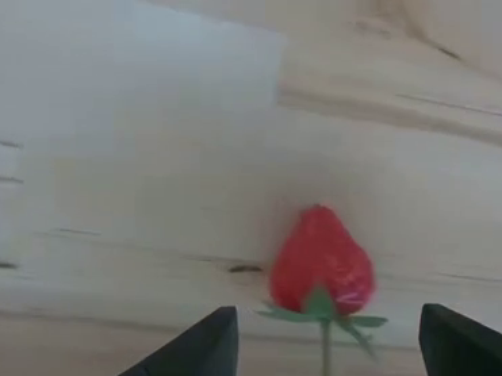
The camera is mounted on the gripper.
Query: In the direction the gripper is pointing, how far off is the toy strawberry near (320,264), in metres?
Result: approximately 0.016 metres
